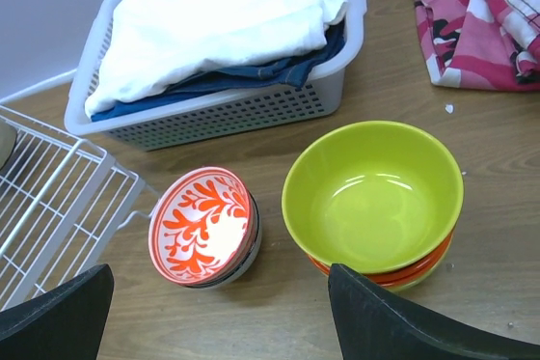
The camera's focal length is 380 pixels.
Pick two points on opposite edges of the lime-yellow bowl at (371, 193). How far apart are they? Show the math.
True span ≈ 11.2 cm
Edge pixels: (285, 180), (457, 221)
Span in pixels = sqrt((457 - 285)^2 + (221 - 180)^2) = 177 px
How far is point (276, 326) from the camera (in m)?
0.357
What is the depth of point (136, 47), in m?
0.425
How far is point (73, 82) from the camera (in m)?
0.481
